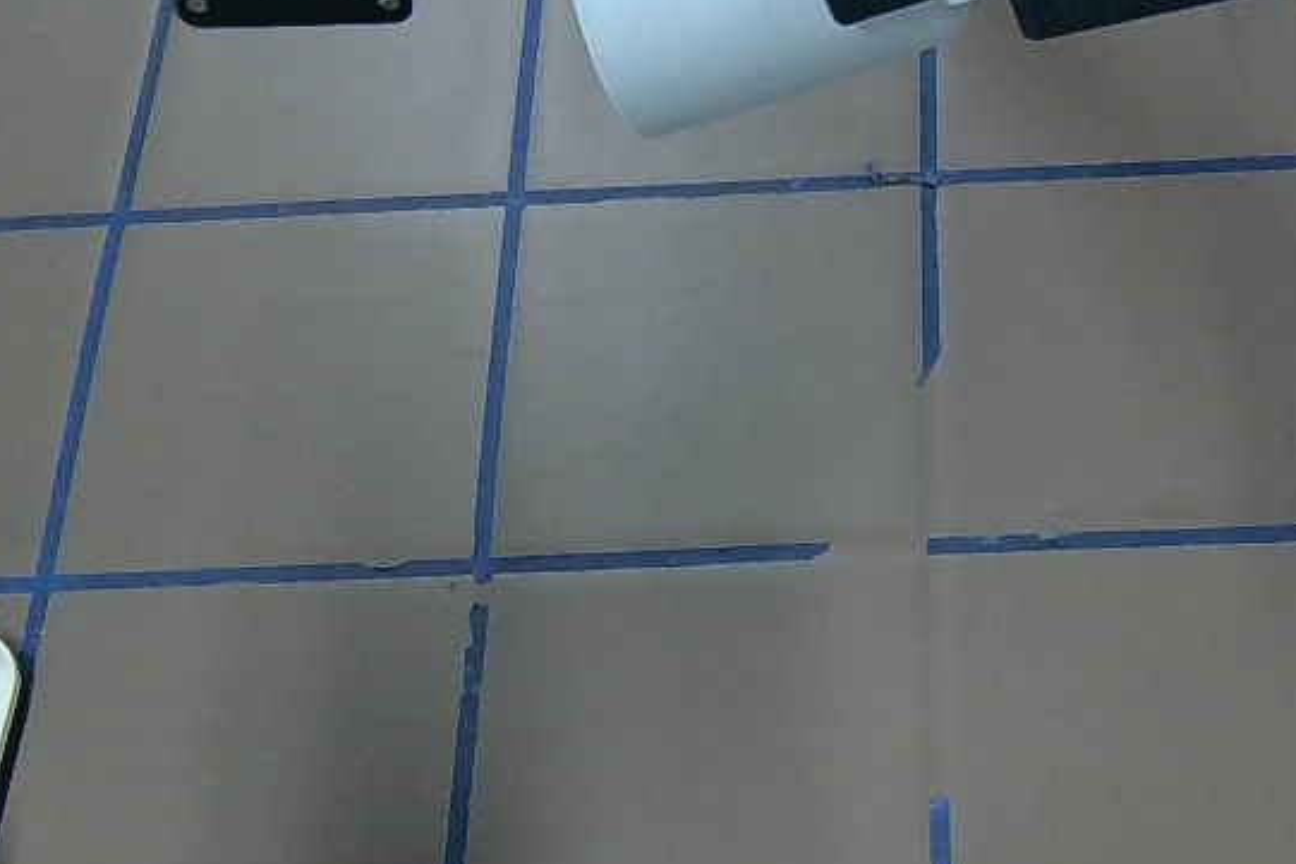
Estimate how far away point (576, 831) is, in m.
0.832
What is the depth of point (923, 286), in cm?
95.1
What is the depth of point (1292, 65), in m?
0.998
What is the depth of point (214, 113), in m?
1.036
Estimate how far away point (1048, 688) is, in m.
0.846
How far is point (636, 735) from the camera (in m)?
0.851
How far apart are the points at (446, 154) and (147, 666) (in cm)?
34.9
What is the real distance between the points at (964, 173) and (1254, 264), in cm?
17.7
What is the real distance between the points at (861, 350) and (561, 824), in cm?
30.9
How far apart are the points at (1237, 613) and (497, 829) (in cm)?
39.0
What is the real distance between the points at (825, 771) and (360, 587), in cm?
27.5
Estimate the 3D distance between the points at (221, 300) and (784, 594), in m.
0.391
